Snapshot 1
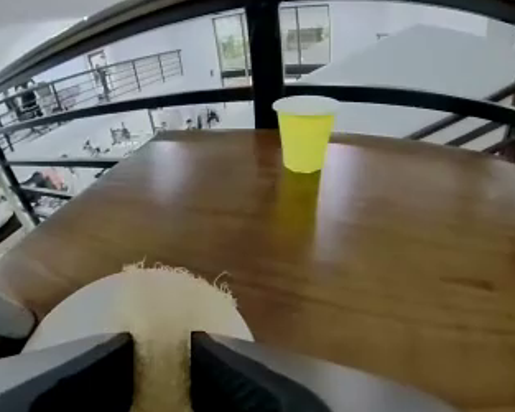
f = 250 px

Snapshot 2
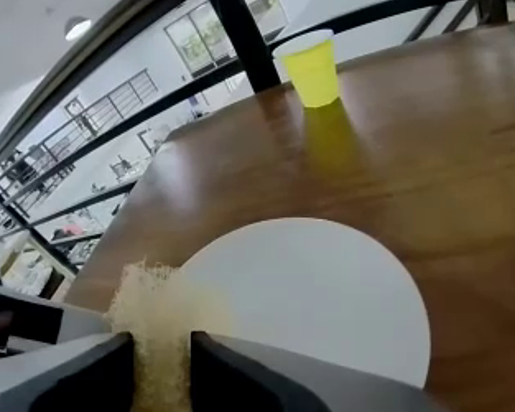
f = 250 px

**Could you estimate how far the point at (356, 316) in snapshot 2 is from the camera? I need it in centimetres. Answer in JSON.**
{"estimate_cm": 12.9}

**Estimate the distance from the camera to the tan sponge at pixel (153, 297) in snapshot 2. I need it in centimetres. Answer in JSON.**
{"estimate_cm": 10.1}

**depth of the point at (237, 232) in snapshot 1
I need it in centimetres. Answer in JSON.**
{"estimate_cm": 23.1}

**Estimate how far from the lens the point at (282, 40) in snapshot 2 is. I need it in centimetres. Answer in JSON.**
{"estimate_cm": 46.3}

